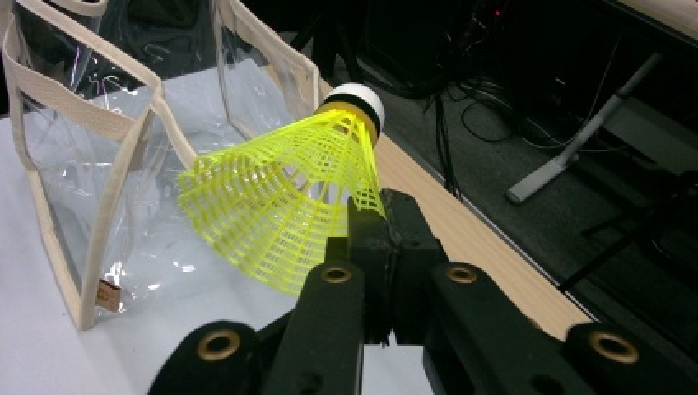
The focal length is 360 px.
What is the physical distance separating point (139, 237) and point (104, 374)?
12.6 cm

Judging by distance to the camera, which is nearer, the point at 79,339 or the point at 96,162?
the point at 79,339

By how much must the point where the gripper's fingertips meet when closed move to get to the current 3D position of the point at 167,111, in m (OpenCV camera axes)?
(-0.113, -0.056, 0.092)

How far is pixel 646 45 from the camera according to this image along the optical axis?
73.7cm

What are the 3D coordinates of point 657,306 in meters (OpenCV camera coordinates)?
(1.033, 0.368, 1.187)

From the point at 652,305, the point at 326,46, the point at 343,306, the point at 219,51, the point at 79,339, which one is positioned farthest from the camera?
the point at 326,46

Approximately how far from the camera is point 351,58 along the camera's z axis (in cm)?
148.6

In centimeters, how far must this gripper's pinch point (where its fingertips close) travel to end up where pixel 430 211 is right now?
36.8

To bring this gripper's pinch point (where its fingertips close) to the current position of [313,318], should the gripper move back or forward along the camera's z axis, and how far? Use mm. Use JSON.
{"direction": "back", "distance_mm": 54}

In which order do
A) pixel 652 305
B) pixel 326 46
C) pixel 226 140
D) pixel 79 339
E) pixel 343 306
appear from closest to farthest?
pixel 343 306
pixel 79 339
pixel 226 140
pixel 652 305
pixel 326 46

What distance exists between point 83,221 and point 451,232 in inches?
15.99

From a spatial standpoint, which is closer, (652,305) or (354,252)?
(354,252)

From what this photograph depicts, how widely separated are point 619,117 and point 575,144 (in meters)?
0.179

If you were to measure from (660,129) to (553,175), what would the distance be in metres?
0.364

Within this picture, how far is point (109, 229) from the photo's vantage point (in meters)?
0.249

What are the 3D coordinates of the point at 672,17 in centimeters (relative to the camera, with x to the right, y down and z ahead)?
(65.4, -36.3, 72.0)

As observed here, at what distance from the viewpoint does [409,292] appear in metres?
0.078

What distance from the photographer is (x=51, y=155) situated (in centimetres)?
37.5

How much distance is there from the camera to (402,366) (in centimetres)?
32.2

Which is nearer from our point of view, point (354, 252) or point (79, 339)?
point (354, 252)

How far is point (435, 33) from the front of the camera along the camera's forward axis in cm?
148.9

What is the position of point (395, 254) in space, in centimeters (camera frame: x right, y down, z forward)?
(1.0, 1.3, 7.9)

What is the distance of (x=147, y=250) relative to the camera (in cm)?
34.9

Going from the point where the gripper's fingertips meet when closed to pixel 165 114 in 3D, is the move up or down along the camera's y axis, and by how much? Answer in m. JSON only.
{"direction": "up", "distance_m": 0.054}

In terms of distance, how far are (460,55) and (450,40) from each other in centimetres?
16.0

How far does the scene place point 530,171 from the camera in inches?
58.97

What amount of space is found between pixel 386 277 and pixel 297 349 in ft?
0.102
